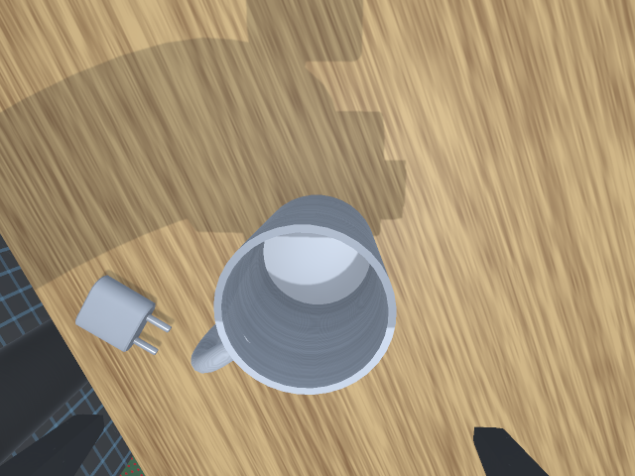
1. How much distance separates the camera from the mug at 303,301?
23.6 centimetres
2. The charger at 118,314 — depth?
23.2 centimetres
3. Judge whether the surface at 379,419 lies more than 10 centimetres away from the camera. (Y/N)
Y
4. For this image, is the camera closer to the surface at 152,377 or not, when compared with the surface at 40,69? (Y/N)
N
5. depth from camera for the surface at 14,153
22.9 centimetres
6. Determine the distance from the charger at 118,314 to the surface at 40,69.
14.7 centimetres
